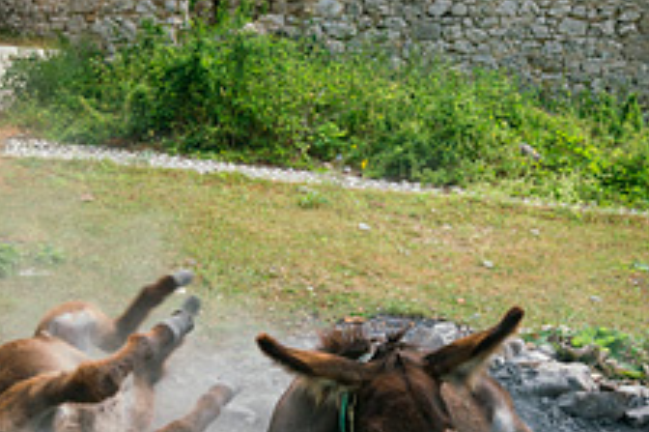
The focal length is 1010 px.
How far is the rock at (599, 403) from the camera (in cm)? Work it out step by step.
Edge pixels: (559, 403), (629, 405)
True span ≈ 28.5 cm
Apparent span = sqrt((629 - 559)^2 + (405 - 403)^2) = 70 px
Distance = focal length * true span / apparent span = 1010 * 28.5 / 70 = 411.2 cm
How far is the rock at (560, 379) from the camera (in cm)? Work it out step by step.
Edge pixels: (524, 382), (596, 382)
True span ≈ 30.7 cm
Apparent span = 596 - 524 = 72 px
Distance = focal length * true span / apparent span = 1010 * 30.7 / 72 = 430.7 cm
